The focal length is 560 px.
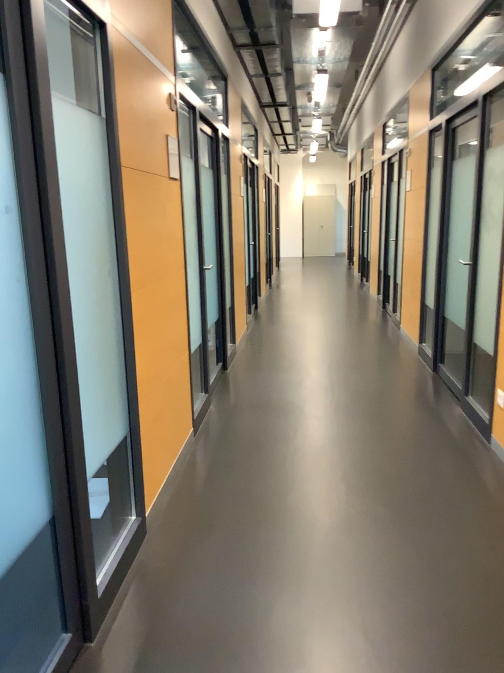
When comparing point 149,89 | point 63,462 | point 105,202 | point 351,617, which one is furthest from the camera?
point 149,89

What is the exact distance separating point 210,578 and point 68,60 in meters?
1.89

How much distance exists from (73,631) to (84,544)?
0.26m

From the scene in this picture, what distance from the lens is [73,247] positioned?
5.73 ft

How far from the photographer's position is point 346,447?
3.35 m

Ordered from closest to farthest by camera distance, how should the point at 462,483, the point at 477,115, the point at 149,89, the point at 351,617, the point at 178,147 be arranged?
the point at 351,617, the point at 149,89, the point at 462,483, the point at 178,147, the point at 477,115

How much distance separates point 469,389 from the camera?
372 centimetres

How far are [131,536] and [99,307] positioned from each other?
3.19 feet

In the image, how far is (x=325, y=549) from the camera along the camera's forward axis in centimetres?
233

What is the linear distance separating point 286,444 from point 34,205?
2.30m

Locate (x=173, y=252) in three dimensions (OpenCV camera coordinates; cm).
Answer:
(-41, -43, 289)

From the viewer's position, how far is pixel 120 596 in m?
2.05

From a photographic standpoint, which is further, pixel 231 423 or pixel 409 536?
pixel 231 423

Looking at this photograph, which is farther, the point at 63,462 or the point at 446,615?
the point at 446,615

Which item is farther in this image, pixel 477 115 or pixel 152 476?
pixel 477 115

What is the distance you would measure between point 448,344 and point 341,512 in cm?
202

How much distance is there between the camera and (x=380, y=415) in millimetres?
3844

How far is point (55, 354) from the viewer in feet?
5.38

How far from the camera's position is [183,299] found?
127 inches

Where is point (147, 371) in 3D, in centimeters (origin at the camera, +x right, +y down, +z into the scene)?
(-47, 16, 249)

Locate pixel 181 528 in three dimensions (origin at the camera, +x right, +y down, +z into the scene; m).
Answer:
(-0.33, 0.88, 2.53)

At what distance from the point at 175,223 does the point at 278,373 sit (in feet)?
7.55

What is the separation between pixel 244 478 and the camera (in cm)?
299
